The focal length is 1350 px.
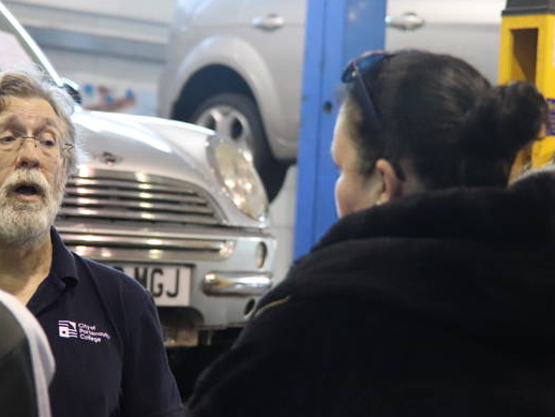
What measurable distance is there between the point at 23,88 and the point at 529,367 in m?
1.48

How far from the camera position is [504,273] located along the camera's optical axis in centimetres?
156

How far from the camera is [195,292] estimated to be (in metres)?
4.51

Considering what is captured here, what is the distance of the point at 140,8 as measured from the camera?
10246 mm

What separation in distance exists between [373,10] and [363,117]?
4410 millimetres

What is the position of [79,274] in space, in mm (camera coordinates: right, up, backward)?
(-376, -126, -2560)

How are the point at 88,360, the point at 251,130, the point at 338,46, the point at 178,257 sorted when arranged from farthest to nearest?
the point at 251,130 > the point at 338,46 > the point at 178,257 > the point at 88,360

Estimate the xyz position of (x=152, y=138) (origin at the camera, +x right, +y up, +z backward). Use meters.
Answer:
(-0.44, 0.25, -4.74)

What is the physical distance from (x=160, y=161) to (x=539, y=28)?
1703mm

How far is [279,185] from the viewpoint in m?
7.69

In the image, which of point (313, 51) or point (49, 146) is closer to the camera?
point (49, 146)

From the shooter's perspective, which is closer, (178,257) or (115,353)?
(115,353)

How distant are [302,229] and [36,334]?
4.98 metres

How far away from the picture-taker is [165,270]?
175 inches

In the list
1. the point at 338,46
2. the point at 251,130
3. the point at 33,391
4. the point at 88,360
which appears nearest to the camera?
the point at 33,391

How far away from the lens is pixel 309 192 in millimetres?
6365

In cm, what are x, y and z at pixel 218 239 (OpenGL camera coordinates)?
(-20, -11, -462)

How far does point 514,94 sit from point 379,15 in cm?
448

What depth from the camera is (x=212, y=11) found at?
24.8 ft

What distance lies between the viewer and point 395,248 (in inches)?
62.1

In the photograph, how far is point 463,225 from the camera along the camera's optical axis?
1589mm

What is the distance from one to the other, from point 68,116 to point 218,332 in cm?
206
